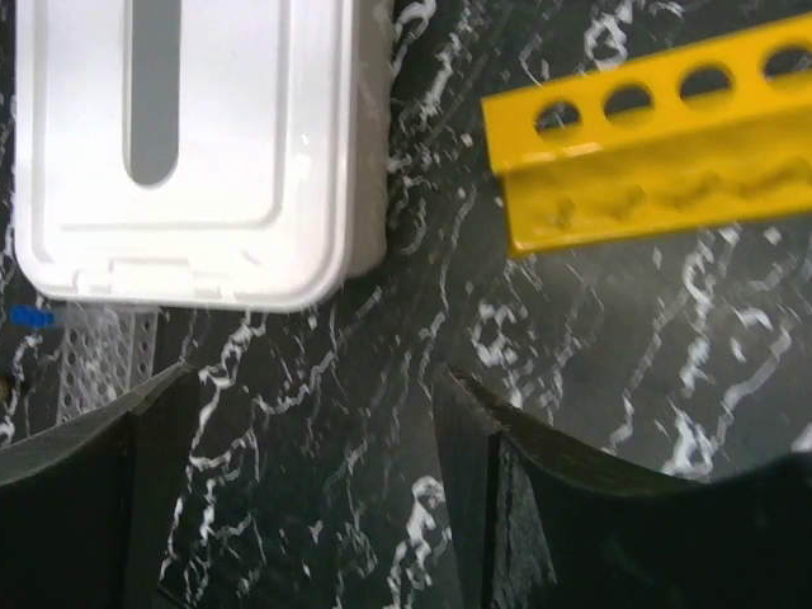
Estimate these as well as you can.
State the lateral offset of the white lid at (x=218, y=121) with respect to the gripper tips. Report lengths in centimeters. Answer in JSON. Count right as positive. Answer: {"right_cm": -5.0}
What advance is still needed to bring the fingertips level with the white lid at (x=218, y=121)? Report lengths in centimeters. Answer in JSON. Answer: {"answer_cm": 16.3}
